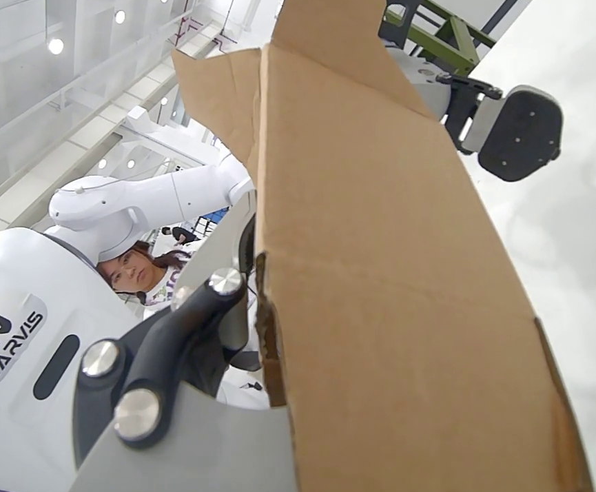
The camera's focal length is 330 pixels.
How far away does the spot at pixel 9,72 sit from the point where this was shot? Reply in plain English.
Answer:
In camera coordinates, the spot at pixel 9,72 has a depth of 3.62 m.
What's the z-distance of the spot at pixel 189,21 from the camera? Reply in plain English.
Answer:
Looking through the camera, the spot at pixel 189,21 is about 5.86 m away.
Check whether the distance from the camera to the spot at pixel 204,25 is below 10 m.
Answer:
Yes.
